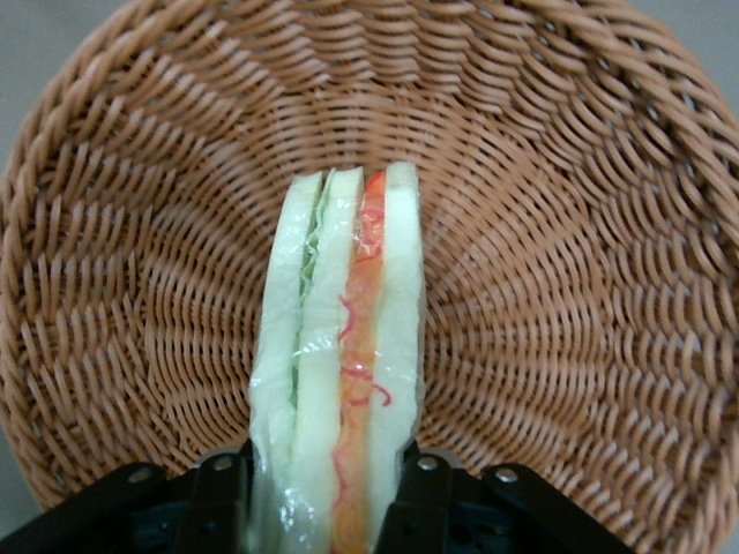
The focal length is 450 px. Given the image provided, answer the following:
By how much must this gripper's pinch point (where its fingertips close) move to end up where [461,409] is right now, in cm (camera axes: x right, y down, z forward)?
(5.2, 0.4, 3.8)

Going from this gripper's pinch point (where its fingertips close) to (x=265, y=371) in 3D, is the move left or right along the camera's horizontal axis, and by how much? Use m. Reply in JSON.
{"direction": "left", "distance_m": 0.019}

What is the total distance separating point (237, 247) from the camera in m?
0.20

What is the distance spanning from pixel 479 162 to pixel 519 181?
1.8 centimetres

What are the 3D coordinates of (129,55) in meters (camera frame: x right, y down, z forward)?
(-0.082, -0.077, 0.150)

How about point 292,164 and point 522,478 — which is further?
point 292,164

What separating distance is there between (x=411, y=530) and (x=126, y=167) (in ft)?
0.56

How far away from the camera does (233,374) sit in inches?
8.28

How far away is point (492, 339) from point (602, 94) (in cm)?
10.2

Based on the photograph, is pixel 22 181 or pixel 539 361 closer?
pixel 22 181

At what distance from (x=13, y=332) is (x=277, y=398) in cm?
12.4

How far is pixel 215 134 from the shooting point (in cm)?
19.0

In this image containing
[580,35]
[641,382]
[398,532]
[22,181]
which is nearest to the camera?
[398,532]

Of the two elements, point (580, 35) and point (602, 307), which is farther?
point (602, 307)

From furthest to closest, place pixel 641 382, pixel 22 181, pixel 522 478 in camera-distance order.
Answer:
1. pixel 641 382
2. pixel 22 181
3. pixel 522 478

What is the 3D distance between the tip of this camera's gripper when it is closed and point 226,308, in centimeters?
7.9

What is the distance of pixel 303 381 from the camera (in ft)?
0.41

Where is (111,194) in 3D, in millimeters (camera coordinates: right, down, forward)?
(-108, -37, 184)

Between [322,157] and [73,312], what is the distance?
0.414ft

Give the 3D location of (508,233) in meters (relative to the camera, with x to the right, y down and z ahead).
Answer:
(0.056, -0.020, 0.186)

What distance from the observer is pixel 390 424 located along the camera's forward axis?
0.12 m

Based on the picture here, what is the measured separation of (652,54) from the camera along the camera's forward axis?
134 mm

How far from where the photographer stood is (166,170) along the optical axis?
7.59 inches

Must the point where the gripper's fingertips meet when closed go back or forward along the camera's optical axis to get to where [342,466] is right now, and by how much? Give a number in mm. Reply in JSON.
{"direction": "back", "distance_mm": 45}

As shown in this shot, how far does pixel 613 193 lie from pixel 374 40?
10.7 centimetres

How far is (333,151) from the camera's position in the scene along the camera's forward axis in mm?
185

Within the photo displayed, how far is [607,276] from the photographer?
0.19 metres
